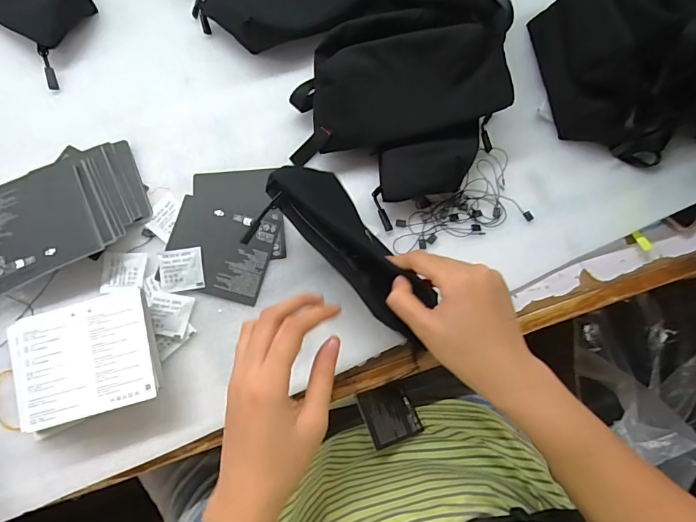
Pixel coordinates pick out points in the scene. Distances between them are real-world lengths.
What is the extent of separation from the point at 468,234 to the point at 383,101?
6.19 inches

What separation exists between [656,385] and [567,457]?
2.108 ft

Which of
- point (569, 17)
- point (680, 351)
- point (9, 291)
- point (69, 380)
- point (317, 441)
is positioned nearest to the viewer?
point (317, 441)

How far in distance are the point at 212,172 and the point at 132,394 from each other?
225mm

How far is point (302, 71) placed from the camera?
466 millimetres

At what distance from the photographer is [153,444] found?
0.370 m

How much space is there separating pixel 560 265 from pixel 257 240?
30.9 cm

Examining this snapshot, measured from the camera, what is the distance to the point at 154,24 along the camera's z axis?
48.4cm

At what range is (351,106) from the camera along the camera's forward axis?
15.75 inches

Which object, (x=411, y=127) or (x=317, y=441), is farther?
(x=411, y=127)

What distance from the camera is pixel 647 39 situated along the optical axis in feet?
1.226

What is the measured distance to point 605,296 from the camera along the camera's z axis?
0.420 m

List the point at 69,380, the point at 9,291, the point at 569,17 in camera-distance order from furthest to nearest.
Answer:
1. the point at 569,17
2. the point at 9,291
3. the point at 69,380

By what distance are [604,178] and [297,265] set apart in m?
0.335

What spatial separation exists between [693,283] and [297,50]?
83.5cm

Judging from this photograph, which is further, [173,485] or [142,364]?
[173,485]

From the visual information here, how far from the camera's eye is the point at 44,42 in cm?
45.0

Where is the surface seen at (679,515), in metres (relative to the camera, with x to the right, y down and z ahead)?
(0.227, 0.174, 0.285)

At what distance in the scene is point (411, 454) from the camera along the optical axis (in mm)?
373

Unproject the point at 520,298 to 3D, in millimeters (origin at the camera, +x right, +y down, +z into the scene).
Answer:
(174, 38, 421)

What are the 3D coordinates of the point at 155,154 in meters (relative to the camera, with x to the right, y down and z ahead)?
(-0.204, -0.113, 0.440)

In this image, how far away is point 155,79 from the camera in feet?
1.523

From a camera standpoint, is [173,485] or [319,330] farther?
[173,485]
